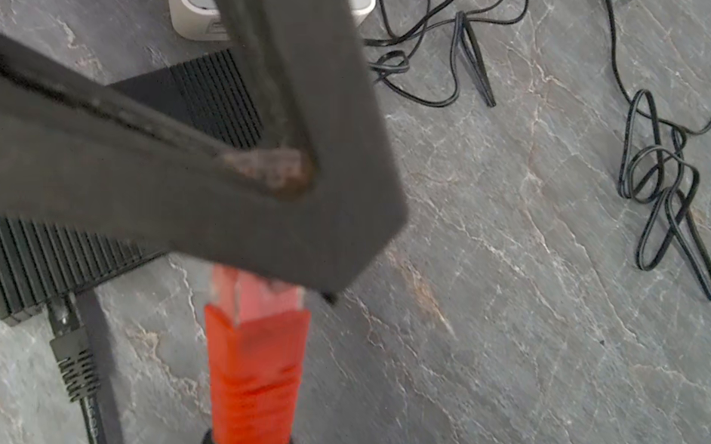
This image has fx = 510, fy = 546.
[INFO] camera-to-pixel (216, 312) distance: 7.2 cm
[INFO] sensor-to-pixel (89, 25) distance: 20.8 cm
[INFO] camera range to pixel (614, 347): 31.6 cm
[INFO] depth to pixel (457, 60): 31.1 cm
[INFO] pixel (454, 120) vs pixel (417, 340) closest: pixel (417, 340)
[INFO] viewer distance to pixel (612, 230): 33.7 cm
[INFO] range pixel (612, 230) to pixel (457, 60): 12.8 cm
